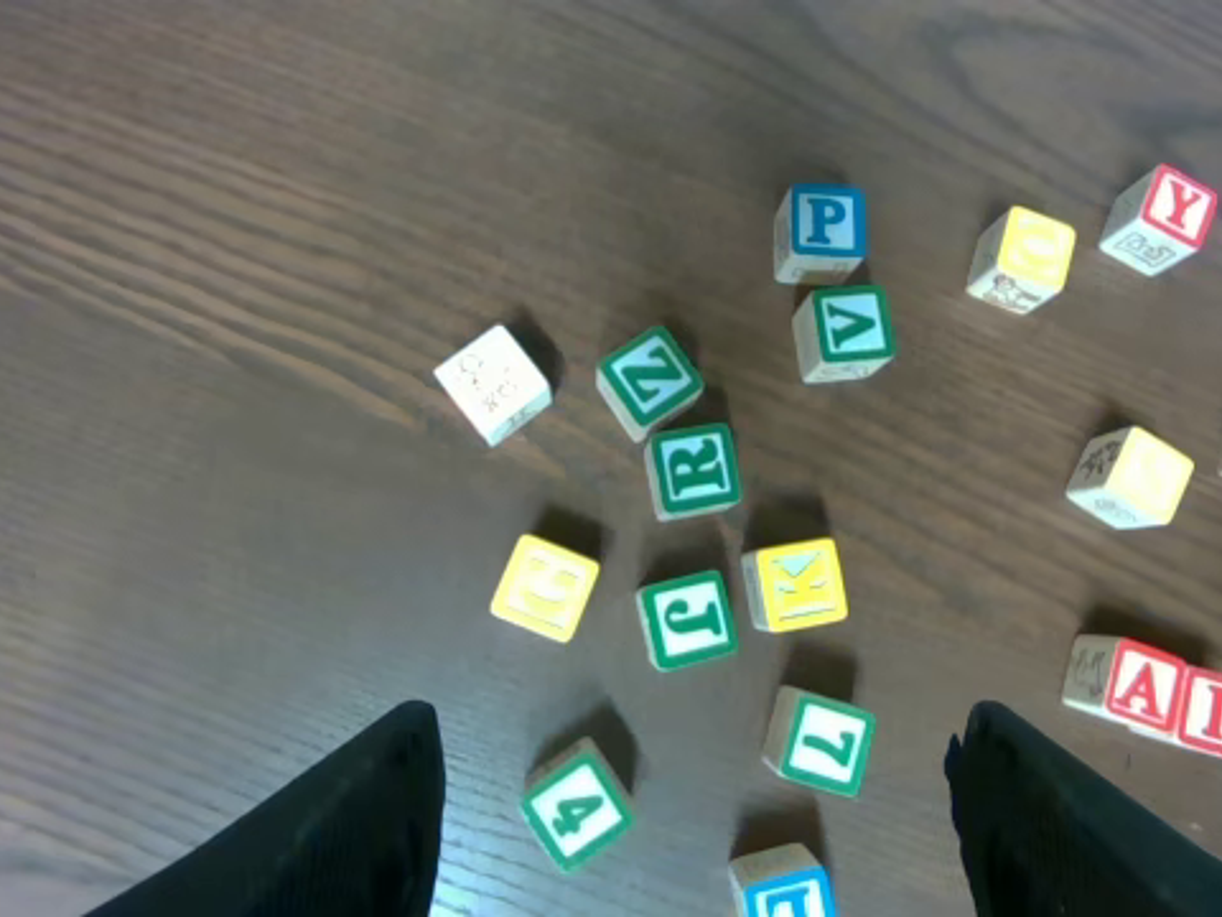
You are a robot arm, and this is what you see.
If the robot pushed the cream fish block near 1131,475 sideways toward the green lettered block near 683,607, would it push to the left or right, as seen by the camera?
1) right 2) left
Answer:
2
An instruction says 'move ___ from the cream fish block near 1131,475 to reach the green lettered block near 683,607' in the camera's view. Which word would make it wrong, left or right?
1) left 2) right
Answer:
2
